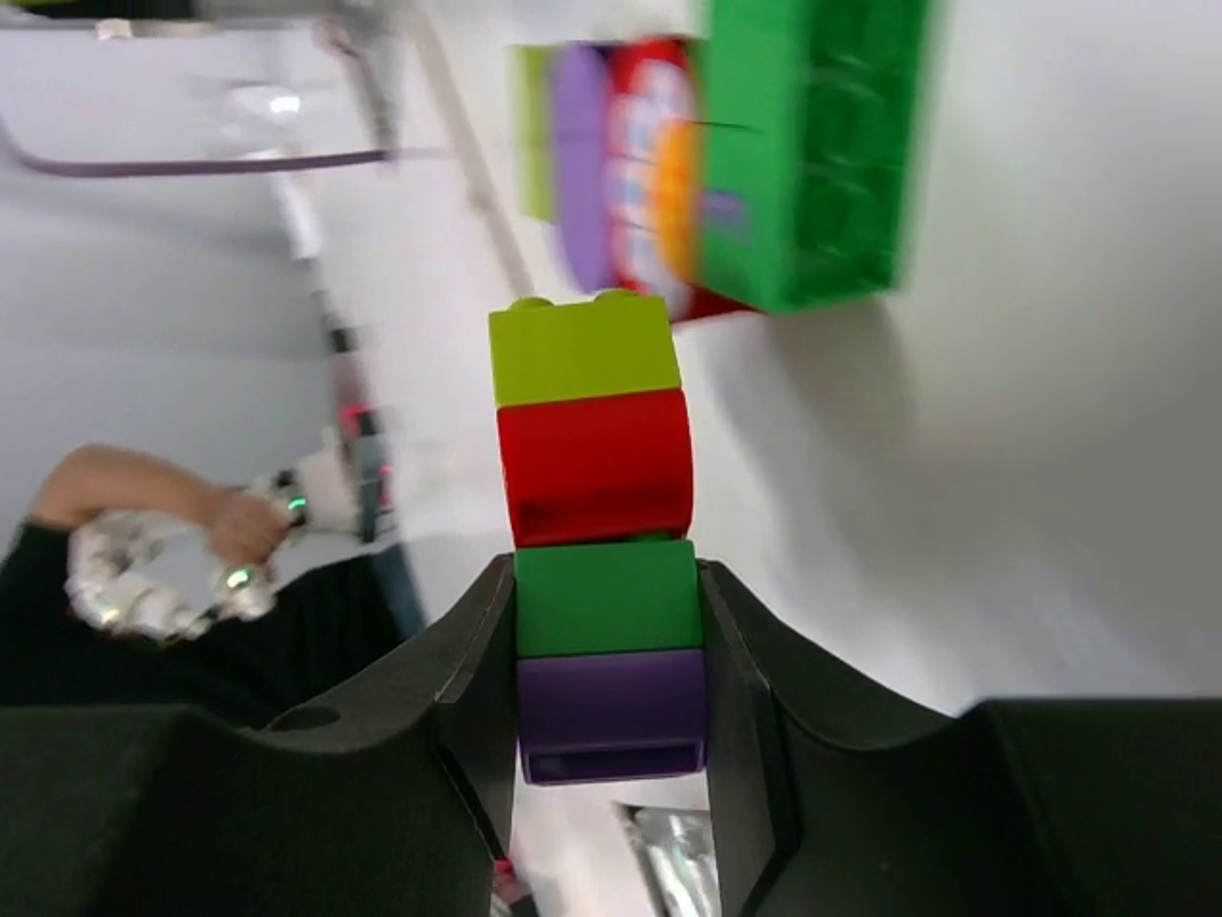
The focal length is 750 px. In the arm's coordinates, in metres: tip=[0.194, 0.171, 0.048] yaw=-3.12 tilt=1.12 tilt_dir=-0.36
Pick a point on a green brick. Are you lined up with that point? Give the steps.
Green brick: pixel (621, 597)
Spot straight below the gripper: (857, 494)
Offset right in the image ≈ 0.019 m (as if seen from straight overhead; perspective puts the point's pixel left of the landing spot)
Offset up in the image ≈ 0.011 m (as if seen from straight overhead; perspective puts the point's pixel below the landing spot)
Image right, in the arm's axes = (cos(yaw), sin(yaw)) = (cos(-3.12), sin(-3.12)) = (-1.000, -0.022)
Image up, in the arm's axes = (-sin(yaw), cos(yaw)) = (0.022, -1.000)
Move = offset right * image right + offset up * image up = 0.019 * (-1.000, -0.022) + 0.011 * (0.022, -1.000) = (-0.019, -0.011) m
Goal = tip + move = (0.194, 0.171) + (-0.019, -0.011) = (0.175, 0.160) m
Distance to move = sqrt((-0.019)^2 + (-0.011)^2) = 0.022 m
Lined up (within 0.02 m)? 0.022 >= 0.02, so no
